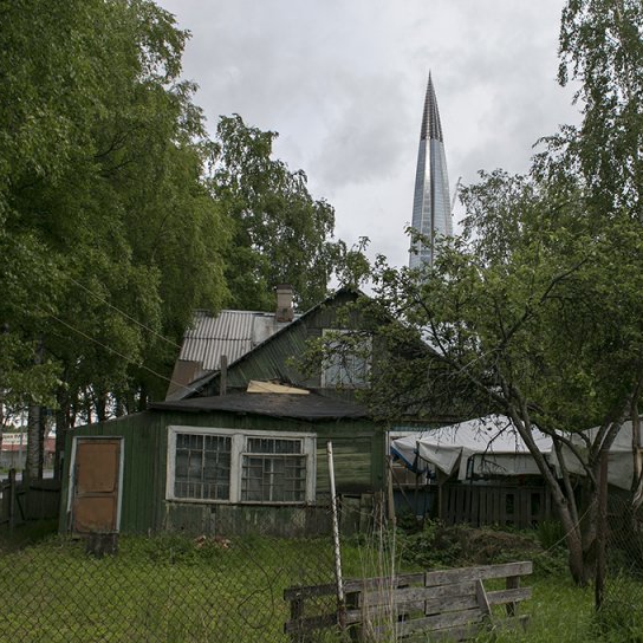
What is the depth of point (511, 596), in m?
5.848
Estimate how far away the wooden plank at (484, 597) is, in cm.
556.6
